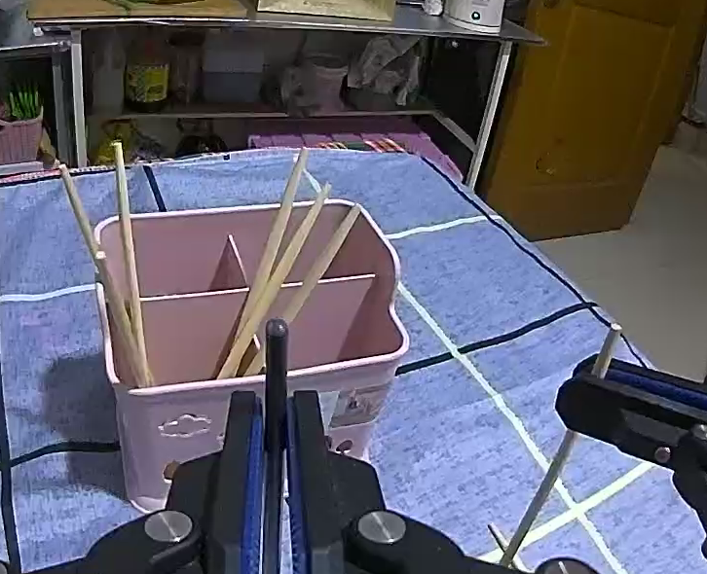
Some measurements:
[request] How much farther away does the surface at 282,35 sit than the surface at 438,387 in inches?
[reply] 43.0
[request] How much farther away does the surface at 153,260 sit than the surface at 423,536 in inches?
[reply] 9.1
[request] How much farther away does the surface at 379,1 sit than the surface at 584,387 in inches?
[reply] 39.9
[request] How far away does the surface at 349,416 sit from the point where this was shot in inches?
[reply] 12.4
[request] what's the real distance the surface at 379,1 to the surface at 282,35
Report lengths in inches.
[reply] 16.6
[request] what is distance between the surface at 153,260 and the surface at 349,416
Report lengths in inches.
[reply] 5.3
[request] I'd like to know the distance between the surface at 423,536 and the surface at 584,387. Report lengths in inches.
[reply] 4.3
